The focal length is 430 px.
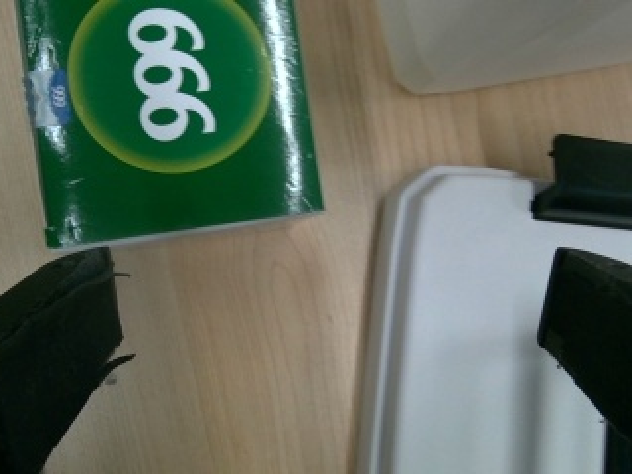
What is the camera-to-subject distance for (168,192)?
114 mm

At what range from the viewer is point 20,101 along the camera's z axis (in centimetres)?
17.6

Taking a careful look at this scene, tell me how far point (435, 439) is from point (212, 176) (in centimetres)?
14.0

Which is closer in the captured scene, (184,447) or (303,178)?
(303,178)

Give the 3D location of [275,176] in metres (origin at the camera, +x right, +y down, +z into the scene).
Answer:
(-0.011, -0.017, 0.119)

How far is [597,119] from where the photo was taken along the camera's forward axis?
226 millimetres

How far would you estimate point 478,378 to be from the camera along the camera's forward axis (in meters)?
0.182

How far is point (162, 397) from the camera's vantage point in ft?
0.603

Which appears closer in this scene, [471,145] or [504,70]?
[504,70]

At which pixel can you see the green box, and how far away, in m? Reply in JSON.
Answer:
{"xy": [172, 109], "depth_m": 0.115}

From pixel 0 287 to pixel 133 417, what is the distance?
0.259 ft

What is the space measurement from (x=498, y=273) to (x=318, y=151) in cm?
9.4

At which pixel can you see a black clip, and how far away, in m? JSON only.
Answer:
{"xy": [617, 182], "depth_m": 0.183}

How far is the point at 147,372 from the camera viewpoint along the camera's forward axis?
0.600ft

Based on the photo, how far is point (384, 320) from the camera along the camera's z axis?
0.610 feet

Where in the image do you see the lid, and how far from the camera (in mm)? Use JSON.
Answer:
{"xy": [486, 334], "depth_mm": 182}

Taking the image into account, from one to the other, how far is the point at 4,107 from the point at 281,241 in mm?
132

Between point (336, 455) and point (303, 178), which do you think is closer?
point (303, 178)

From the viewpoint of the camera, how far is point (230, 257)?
190 mm

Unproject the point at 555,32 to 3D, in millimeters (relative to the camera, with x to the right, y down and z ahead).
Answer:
(79, -67, 144)
